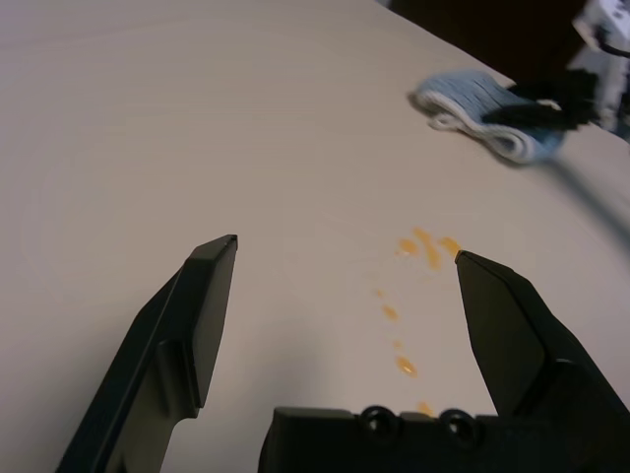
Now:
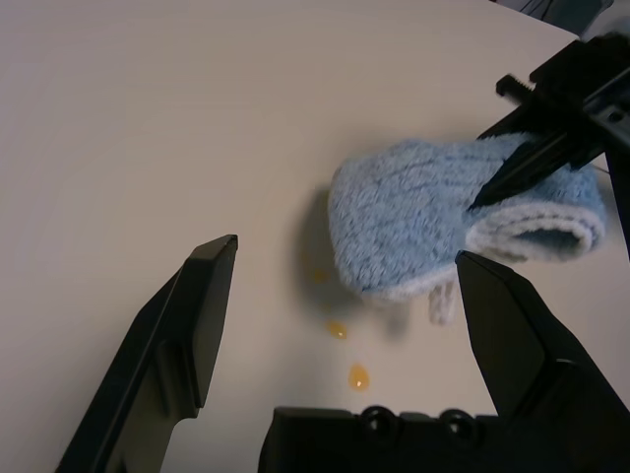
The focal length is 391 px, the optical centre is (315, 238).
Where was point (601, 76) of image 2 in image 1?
out of view
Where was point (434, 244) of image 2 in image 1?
hidden
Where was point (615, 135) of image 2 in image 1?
out of view
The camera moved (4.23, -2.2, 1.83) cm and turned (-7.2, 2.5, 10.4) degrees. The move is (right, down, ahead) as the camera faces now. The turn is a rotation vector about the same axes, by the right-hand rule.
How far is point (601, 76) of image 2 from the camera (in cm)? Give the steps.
Same point in image 1: out of view, so can't triangulate
Estimated depth ≈ 19.4 cm
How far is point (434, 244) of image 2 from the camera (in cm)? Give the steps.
Same point in image 1: hidden, so can't triangulate
Estimated depth ≈ 19.3 cm
